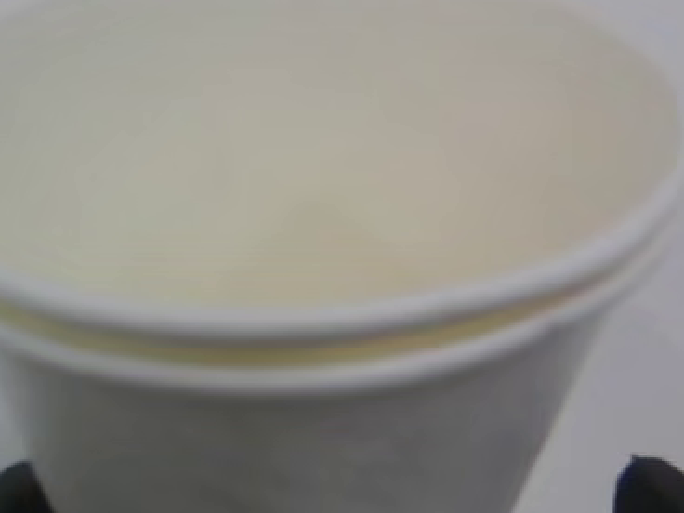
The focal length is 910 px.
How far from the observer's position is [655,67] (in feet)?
0.913

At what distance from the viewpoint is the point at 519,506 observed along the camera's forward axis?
0.149 metres

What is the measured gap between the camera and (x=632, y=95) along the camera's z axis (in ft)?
0.860

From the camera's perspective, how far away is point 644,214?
0.213 metres

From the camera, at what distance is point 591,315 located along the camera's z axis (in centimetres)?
18.3

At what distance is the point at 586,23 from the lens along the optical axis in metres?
0.294

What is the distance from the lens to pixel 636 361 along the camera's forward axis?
178mm
